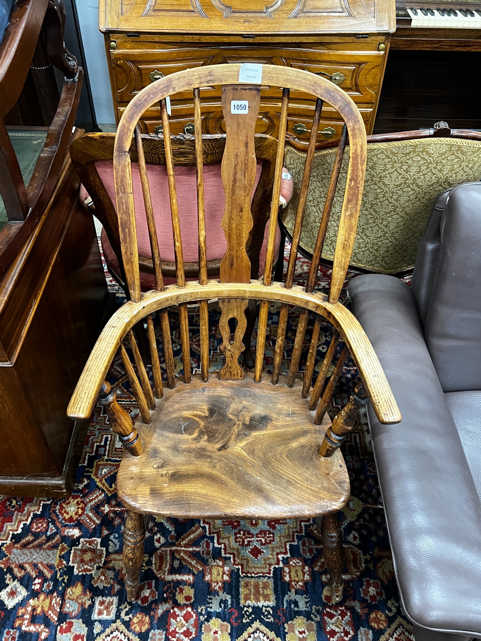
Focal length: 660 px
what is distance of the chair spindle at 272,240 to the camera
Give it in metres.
1.293 m
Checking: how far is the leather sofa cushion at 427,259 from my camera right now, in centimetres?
147.4 cm
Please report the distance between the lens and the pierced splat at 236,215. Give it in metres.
1.289 m
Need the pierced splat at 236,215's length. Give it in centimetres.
56.8 cm
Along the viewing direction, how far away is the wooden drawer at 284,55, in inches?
91.5 in
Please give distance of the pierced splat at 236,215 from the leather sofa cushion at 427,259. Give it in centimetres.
47.2 cm
